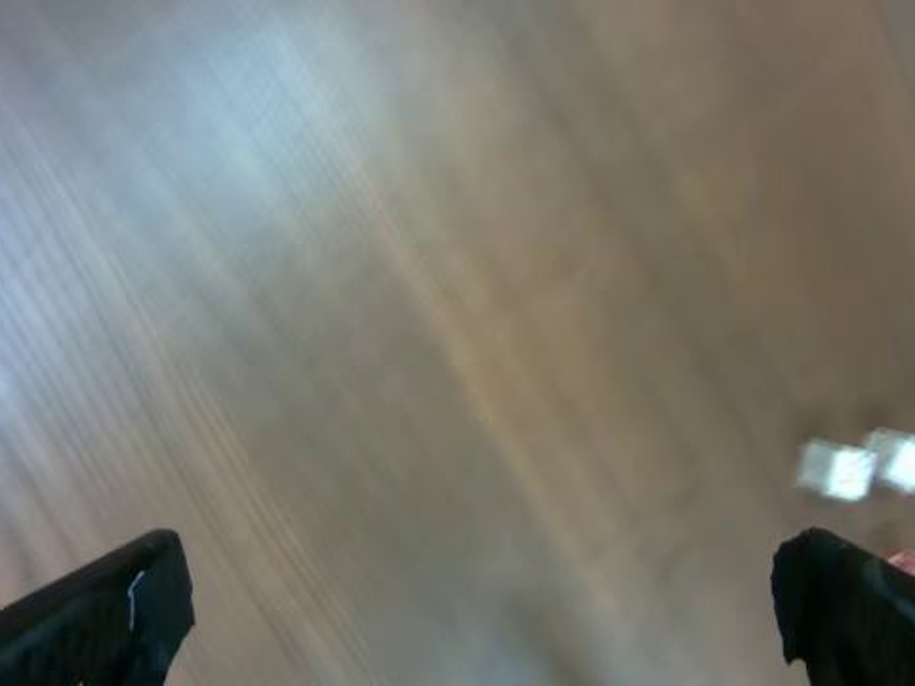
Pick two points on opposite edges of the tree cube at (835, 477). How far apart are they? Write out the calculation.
Physical span: about 3.4 cm
Edge pixels: (831, 498), (841, 447)
Apparent span = sqrt((841 - 831)^2 + (498 - 447)^2) = 52 px
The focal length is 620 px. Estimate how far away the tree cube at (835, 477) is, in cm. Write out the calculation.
Depth = focal length * physical span / apparent span = 620 * 3.4 / 52 = 40.5 cm
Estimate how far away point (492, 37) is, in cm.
36.3
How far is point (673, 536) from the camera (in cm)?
40.6
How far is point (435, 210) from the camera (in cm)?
35.6
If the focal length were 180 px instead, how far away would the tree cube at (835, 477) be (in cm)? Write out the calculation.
Depth = focal length * physical span / apparent span = 180 * 3.4 / 52 = 11.8 cm
